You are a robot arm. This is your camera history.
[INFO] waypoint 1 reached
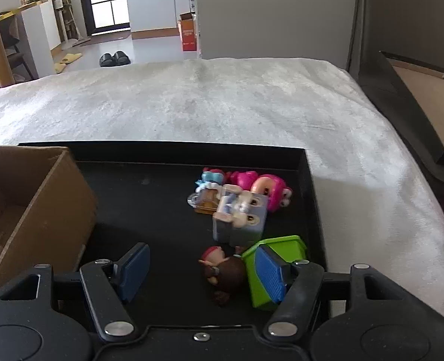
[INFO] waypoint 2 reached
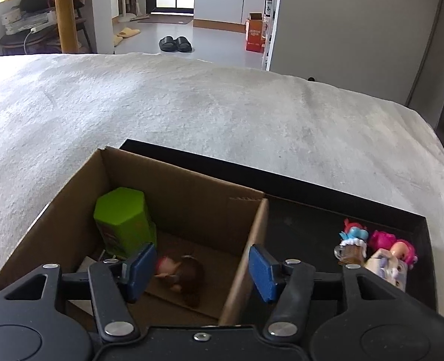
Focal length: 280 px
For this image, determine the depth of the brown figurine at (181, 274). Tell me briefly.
About 217 mm from the camera.
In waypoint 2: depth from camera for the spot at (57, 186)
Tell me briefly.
Approximately 318 mm.
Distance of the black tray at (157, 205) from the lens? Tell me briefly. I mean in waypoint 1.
Depth: 299 mm.
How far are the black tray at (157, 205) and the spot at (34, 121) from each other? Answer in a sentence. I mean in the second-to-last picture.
I get 392 mm.
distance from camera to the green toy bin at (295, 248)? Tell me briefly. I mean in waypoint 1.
About 210 mm from the camera.
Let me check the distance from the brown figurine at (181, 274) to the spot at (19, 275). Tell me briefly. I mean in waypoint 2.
Estimated: 129 mm.
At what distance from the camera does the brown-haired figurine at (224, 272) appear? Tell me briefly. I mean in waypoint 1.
Depth: 219 mm.
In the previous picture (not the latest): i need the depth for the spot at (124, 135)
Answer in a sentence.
It's about 416 mm away.
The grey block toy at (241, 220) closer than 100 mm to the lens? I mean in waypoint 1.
No
